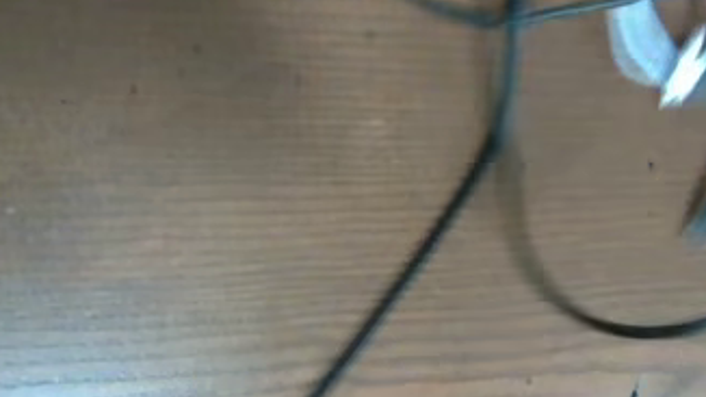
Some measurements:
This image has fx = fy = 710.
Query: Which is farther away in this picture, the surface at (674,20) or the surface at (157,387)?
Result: The surface at (674,20)
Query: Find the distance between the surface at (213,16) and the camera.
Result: 10.2 inches
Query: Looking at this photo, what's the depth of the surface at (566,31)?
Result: 13.5 inches
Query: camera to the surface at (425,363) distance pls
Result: 11.8 inches
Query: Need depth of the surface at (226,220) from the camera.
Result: 10.2 inches
